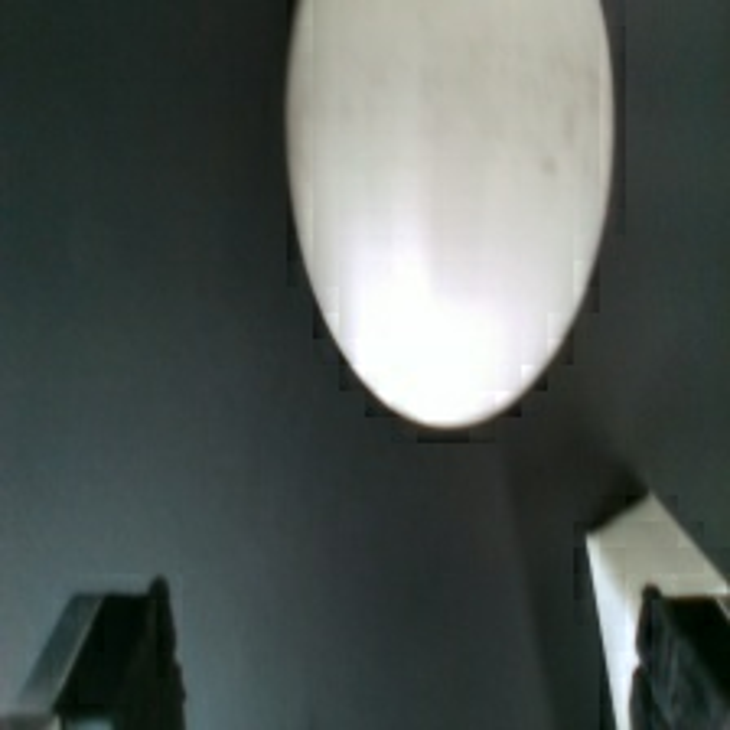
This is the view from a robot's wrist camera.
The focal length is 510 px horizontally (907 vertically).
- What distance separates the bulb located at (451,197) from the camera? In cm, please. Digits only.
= 7.8
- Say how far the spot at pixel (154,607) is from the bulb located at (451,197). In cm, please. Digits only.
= 5.7
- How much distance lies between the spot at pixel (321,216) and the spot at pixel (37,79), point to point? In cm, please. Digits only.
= 8.3
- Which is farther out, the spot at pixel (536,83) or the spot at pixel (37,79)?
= spot at pixel (37,79)
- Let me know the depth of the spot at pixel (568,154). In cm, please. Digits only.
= 7.8
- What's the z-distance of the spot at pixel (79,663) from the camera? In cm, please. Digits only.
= 7.1
